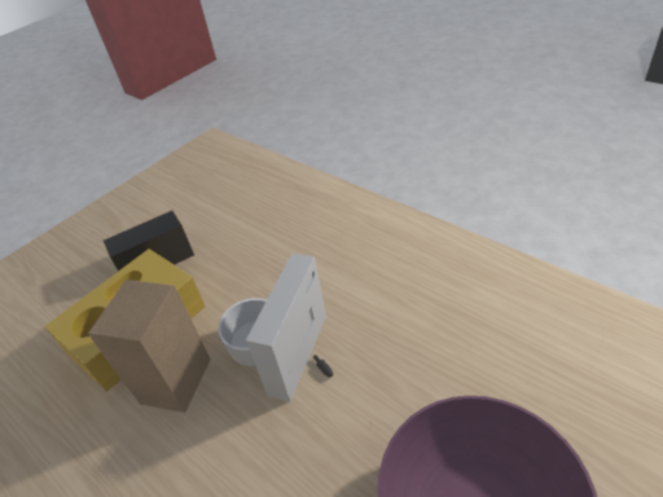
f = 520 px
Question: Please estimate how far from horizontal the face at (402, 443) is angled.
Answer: around 68 deg

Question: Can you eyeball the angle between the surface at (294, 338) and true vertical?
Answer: around 4 deg

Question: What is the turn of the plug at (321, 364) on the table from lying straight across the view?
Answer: around 54 deg

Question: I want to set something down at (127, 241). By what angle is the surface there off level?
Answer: around 1 deg

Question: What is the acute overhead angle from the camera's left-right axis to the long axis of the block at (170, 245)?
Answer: around 31 deg

